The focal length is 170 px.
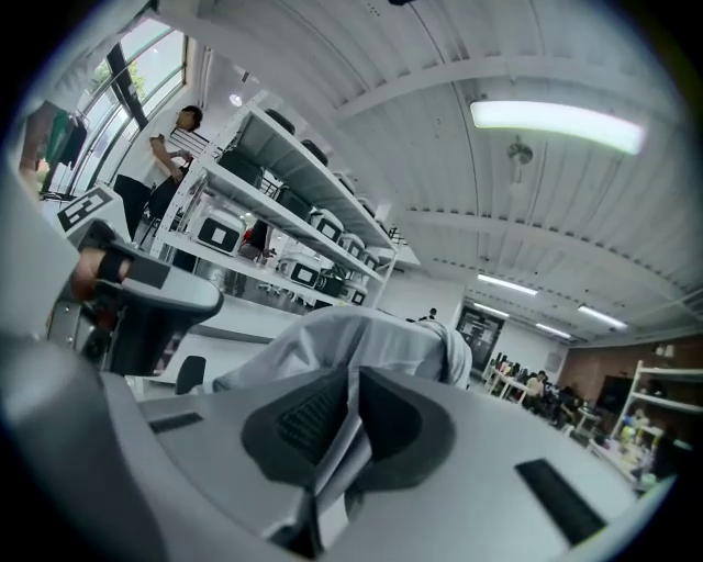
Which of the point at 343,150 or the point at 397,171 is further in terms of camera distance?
the point at 397,171

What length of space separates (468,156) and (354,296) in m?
2.034

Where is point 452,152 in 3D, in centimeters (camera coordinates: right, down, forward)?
(106.4, -141.4, 136.9)

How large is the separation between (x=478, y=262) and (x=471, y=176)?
91.36 inches

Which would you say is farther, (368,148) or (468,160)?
(368,148)

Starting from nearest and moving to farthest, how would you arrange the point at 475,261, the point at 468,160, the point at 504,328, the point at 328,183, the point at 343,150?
the point at 328,183 < the point at 468,160 < the point at 343,150 < the point at 475,261 < the point at 504,328

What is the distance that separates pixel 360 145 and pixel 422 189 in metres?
1.083

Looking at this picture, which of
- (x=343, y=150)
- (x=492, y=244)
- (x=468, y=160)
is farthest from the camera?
(x=492, y=244)

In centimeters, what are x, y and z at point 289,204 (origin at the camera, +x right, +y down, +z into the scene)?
(-45.8, -55.5, 107.9)

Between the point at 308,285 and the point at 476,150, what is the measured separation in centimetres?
214.5

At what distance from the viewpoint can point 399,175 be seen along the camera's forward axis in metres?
2.128

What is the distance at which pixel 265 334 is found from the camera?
3.568 ft

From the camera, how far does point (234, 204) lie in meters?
1.171

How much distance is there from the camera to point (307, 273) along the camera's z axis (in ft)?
4.533

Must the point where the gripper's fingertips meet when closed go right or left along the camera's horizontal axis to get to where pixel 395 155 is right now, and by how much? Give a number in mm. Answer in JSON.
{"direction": "right", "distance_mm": 551}

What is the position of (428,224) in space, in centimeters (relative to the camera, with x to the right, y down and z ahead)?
(129.6, -99.9, 263.5)

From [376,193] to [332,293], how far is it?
5.972 feet

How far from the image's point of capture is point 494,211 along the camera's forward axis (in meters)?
1.764

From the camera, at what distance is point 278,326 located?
4.374 feet

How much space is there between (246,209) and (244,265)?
689 millimetres

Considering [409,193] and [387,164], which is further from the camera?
[409,193]

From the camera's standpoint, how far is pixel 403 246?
186.29 inches

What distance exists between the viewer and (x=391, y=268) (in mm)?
2070

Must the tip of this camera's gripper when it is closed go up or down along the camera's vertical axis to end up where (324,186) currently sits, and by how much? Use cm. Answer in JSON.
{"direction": "up", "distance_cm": 85.6}

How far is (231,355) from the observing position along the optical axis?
128.7 centimetres

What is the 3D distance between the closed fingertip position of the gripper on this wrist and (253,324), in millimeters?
1279

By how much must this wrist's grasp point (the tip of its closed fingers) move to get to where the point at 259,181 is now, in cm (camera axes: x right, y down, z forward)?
(-62.9, -73.7, 83.2)
